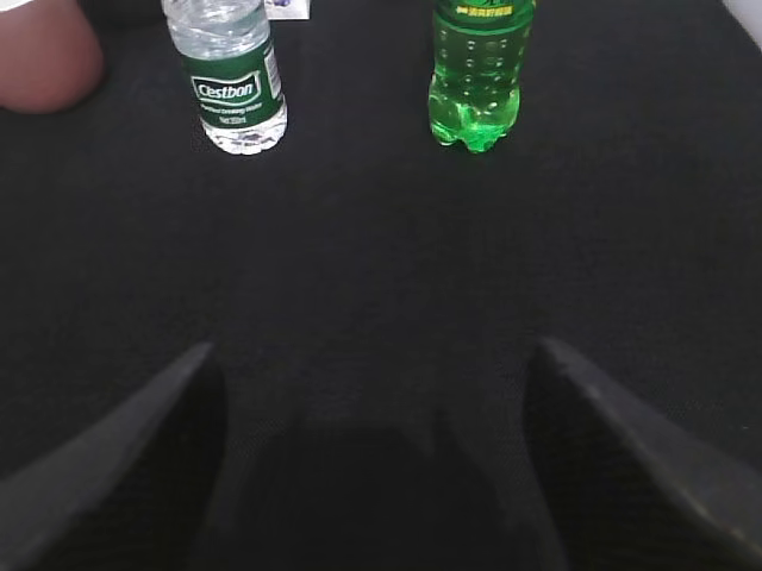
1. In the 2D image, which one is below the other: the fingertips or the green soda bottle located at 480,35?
In the 2D image, the fingertips are below the green soda bottle located at 480,35.
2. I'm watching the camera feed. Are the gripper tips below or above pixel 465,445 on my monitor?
In the photo, the gripper tips are above pixel 465,445.
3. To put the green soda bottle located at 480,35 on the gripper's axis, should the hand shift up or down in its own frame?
It's up in the gripper's frame.
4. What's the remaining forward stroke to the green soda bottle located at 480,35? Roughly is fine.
It's 25 centimetres.
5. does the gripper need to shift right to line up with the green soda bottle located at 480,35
yes
